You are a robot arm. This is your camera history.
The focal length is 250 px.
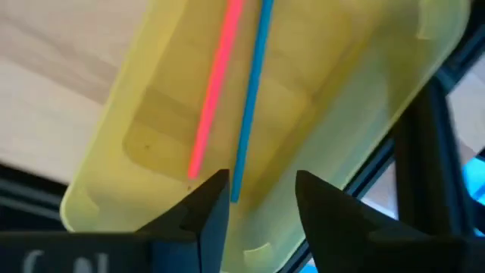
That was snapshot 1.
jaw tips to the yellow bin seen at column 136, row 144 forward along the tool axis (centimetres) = 6.6
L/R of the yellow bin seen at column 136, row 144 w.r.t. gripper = left
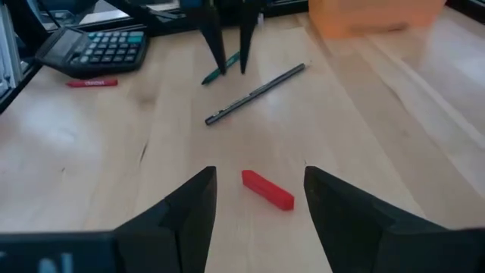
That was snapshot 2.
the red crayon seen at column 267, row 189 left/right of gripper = right
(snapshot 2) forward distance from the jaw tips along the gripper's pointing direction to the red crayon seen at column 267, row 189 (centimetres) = 8.2
